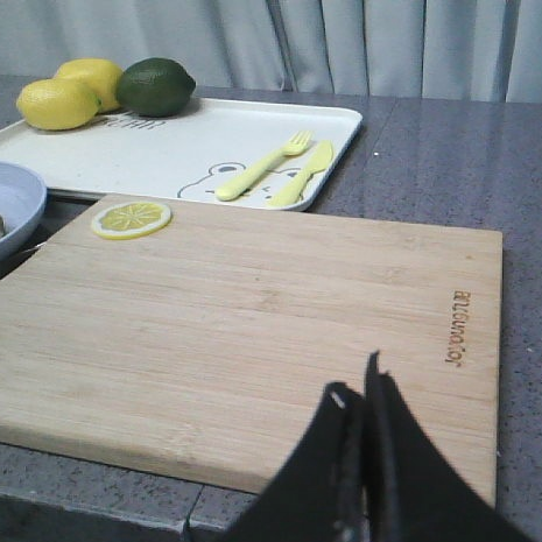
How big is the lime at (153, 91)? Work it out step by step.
Actual size ≈ 7.1 cm
Edge pixels: (141, 115), (169, 60)
Size in pixels = √((169 − 141)² + (115 − 60)²) = 62 px
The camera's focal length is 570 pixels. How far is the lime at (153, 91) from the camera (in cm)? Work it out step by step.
Distance from the camera = focal length × actual size ÷ size in pixels = 570 × 7.1 ÷ 62 = 65.3 cm
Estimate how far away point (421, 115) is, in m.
0.703
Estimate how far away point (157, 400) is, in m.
0.294
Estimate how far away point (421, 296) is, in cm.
36.3
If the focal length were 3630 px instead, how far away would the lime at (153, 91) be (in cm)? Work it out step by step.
Distance from the camera = focal length × actual size ÷ size in pixels = 3630 × 7.1 ÷ 62 = 415.7 cm
